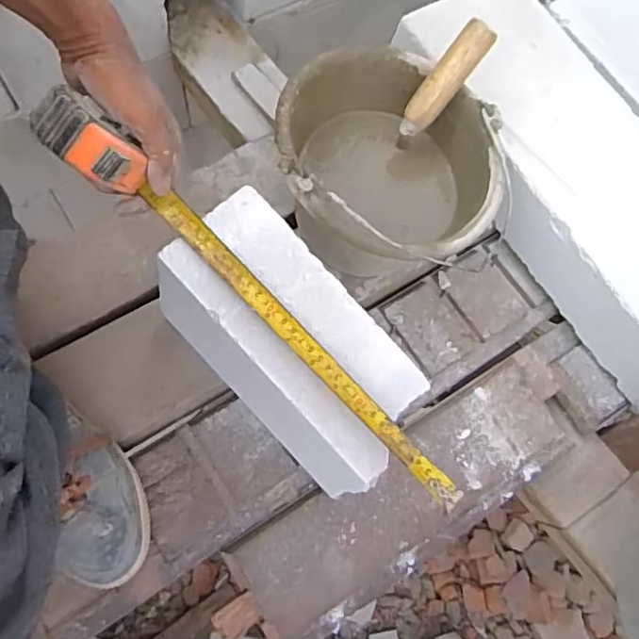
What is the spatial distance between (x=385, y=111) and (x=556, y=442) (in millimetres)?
444

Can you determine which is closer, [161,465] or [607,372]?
[161,465]

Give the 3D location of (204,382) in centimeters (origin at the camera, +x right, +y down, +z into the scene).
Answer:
(-12.7, 6.9, 65.1)

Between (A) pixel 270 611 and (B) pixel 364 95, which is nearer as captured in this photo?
(A) pixel 270 611

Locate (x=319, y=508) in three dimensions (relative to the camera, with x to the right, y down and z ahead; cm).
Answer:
(0.1, 20.8, 65.1)

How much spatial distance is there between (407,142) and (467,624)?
2.194 meters

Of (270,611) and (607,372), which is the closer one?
(270,611)

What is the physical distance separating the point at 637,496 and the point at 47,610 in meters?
0.698

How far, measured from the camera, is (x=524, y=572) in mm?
2352

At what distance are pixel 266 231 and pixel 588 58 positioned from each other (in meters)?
0.553

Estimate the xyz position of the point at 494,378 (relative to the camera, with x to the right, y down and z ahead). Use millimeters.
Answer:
(215, 73, 730)

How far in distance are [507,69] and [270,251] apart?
0.443 meters

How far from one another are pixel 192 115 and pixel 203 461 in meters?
0.790

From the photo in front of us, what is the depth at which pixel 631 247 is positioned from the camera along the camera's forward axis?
69.2 centimetres

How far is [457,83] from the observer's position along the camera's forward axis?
0.619 m

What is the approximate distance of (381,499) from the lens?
2.160 feet

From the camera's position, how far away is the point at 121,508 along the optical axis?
567mm

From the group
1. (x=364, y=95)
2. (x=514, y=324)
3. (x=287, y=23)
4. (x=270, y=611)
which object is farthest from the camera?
(x=287, y=23)

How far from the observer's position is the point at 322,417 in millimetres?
465

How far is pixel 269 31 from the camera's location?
1068 mm

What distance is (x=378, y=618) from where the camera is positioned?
2.346 metres

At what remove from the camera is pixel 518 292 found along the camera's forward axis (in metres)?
0.778

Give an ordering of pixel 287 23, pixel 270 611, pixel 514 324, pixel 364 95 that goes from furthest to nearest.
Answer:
pixel 287 23 > pixel 514 324 > pixel 364 95 > pixel 270 611
